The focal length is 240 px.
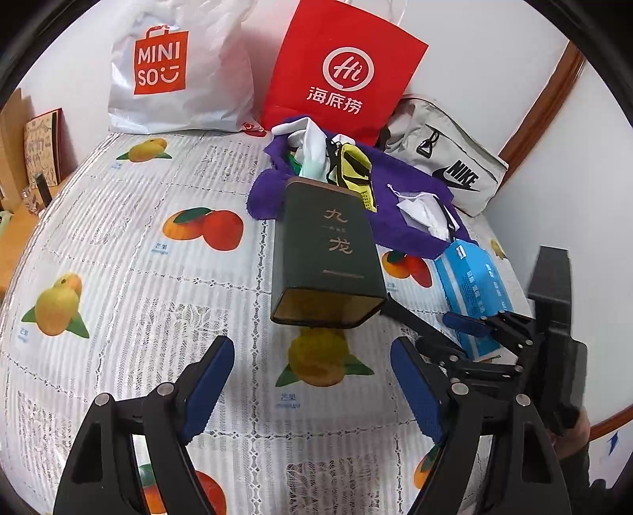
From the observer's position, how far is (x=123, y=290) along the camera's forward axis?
160 mm

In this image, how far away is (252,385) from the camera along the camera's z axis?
162 millimetres

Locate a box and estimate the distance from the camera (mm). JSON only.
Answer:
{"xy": [328, 254], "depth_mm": 172}

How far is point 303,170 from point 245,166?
0.293 ft

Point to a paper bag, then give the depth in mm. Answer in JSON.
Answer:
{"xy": [344, 75], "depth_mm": 296}

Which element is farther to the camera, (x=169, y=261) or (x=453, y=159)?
(x=453, y=159)

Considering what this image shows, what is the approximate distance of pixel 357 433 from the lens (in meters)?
0.16

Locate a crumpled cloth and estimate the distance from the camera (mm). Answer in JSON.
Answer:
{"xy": [423, 210], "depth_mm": 348}

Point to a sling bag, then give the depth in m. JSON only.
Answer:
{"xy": [447, 166], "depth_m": 0.408}

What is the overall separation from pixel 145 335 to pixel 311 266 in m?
0.14

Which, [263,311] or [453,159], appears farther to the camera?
[453,159]

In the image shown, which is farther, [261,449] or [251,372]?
[251,372]

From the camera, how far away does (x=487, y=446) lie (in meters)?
0.18

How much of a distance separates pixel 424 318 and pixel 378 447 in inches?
6.13

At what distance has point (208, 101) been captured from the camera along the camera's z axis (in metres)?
0.25

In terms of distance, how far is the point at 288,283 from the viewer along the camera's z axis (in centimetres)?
15.4

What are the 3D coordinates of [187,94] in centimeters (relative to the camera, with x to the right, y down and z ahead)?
(-16.7, -24.1, 22.5)

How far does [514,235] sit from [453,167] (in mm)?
389

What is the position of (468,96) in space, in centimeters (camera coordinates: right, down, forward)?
(40.2, -46.0, 40.0)

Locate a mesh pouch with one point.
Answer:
(356,174)

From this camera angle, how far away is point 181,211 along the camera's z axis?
8.77 inches

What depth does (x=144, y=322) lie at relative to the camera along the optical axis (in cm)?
15.5

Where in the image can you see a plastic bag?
[178,71]
